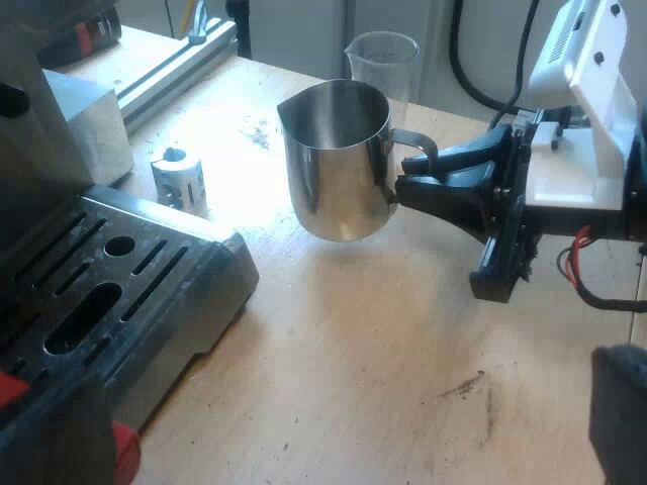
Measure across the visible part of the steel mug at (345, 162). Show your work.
Actual span ≈ 11.0 cm
Endpoints: (282, 103), (395, 209)
Span in pixels = √((395 - 282)² + (209 - 103)²) = 155 px
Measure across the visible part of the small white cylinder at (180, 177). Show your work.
Actual span ≈ 3.7 cm
Endpoints: (156, 182), (201, 173)
Span in pixels = √((201 - 156)² + (182 - 173)²) = 46 px
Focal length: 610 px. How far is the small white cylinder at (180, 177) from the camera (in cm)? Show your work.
Depth = focal length × actual span / span in pixels = 610 × 3.7 / 46 = 49.1 cm
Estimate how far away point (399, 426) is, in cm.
37.4
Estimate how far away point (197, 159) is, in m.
0.498
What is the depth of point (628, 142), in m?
0.320
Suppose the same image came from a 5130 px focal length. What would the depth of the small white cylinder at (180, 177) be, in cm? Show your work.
Depth = focal length × actual span / span in pixels = 5130 × 3.7 / 46 = 412.6 cm
